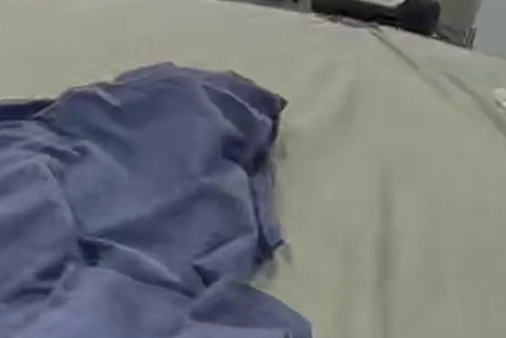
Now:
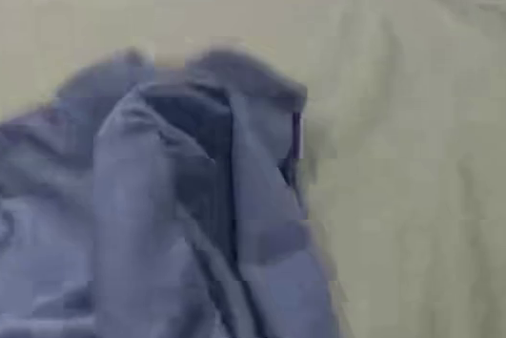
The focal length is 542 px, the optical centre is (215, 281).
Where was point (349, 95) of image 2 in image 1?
[318, 119]
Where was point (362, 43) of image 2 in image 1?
[335, 85]
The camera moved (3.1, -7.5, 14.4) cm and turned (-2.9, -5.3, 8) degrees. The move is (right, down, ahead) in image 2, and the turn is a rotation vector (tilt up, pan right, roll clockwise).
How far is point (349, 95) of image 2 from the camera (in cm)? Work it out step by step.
In image 1: (318, 119)
Lens distortion: too large to triangulate
Depth by eye ≈ 40.1 cm
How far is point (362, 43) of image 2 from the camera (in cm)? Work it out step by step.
In image 1: (335, 85)
Lens distortion: too large to triangulate
Depth by eye ≈ 49.4 cm
